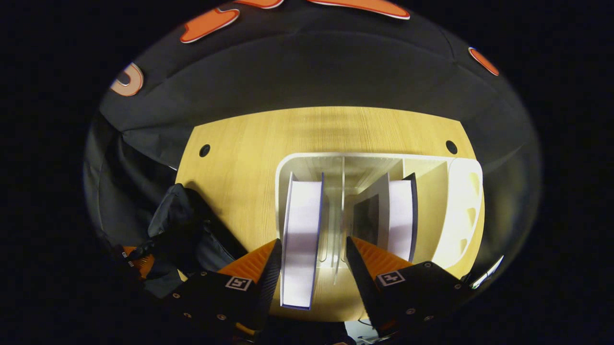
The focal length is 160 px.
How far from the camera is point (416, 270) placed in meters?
0.058

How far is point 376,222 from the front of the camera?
0.490 ft

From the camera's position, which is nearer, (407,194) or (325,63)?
(407,194)

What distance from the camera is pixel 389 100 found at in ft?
1.159

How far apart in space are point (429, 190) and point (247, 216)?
421 mm

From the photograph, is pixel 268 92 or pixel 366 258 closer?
pixel 366 258

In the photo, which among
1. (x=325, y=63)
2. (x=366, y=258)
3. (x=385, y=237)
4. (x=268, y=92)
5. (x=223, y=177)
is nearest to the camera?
(x=366, y=258)

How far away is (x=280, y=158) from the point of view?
1.368 ft

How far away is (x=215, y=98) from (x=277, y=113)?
21.5 centimetres

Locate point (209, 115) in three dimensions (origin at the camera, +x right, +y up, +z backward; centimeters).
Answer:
(-36.6, 25.9, -44.7)

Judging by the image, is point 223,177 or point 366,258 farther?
point 223,177

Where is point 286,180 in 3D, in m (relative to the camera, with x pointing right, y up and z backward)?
(-0.033, -0.007, -0.231)

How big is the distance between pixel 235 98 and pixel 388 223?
1.598ft

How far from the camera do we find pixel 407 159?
0.616 ft

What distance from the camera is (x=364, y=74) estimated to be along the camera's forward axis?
263 millimetres

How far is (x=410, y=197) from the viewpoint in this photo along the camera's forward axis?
0.395ft

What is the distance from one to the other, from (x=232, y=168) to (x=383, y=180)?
1.391ft

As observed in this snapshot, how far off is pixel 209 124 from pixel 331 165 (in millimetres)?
574

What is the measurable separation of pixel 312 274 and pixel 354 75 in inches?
16.25

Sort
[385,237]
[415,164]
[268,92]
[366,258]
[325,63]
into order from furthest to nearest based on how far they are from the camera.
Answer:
[268,92], [325,63], [415,164], [385,237], [366,258]

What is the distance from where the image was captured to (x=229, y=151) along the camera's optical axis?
0.457m

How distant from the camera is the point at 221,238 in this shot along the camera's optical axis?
32.0 cm

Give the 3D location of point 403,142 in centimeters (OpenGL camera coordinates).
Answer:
(26.9, 11.1, -37.2)
